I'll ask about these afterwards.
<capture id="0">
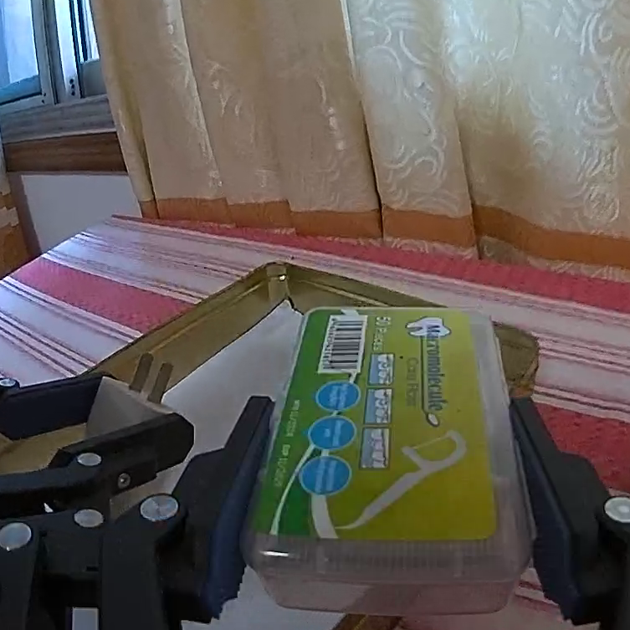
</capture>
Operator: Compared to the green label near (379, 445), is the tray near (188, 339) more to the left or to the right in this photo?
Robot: Left.
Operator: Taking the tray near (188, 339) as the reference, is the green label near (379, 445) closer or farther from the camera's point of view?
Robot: Closer.
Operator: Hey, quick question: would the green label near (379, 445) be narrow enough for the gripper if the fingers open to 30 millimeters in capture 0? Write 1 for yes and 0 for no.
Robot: 0
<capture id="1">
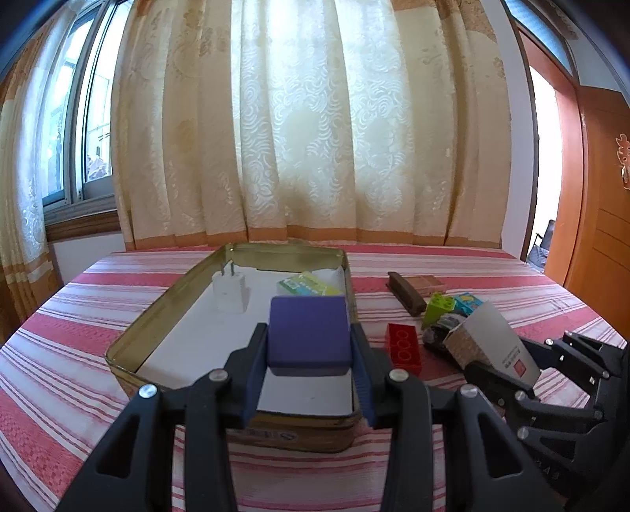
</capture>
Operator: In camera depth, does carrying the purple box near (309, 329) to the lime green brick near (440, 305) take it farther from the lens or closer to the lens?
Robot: Farther.
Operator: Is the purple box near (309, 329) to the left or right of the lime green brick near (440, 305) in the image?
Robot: Left.
